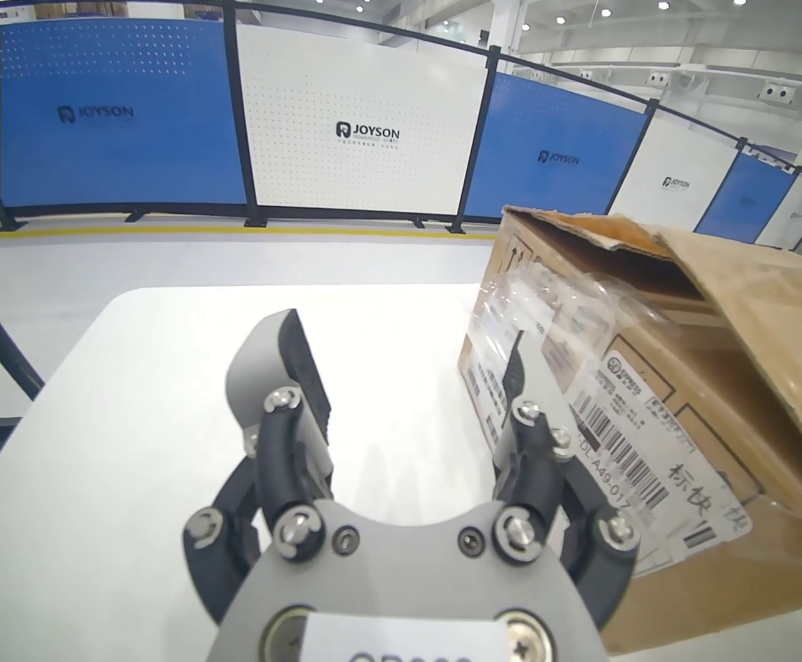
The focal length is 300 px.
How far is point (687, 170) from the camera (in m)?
2.504
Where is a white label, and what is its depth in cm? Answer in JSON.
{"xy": [650, 469], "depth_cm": 11.4}
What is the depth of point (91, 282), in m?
1.286
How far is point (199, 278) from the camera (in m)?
1.442
